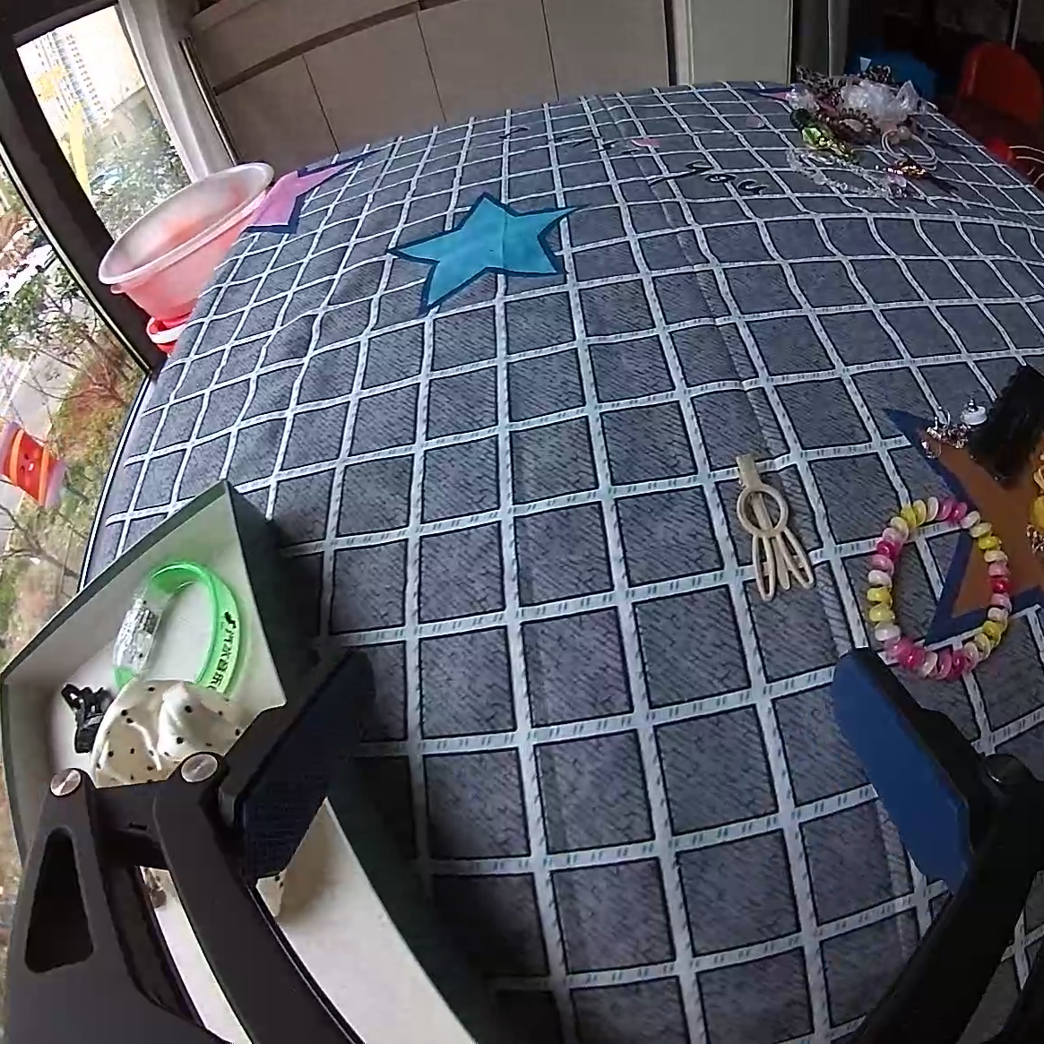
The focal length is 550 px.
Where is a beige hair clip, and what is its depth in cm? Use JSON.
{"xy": [778, 556], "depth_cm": 19.2}
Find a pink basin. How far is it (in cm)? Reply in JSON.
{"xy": [166, 257], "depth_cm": 64.4}
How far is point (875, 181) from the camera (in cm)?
33.8
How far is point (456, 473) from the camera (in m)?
0.227
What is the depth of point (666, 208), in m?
0.323
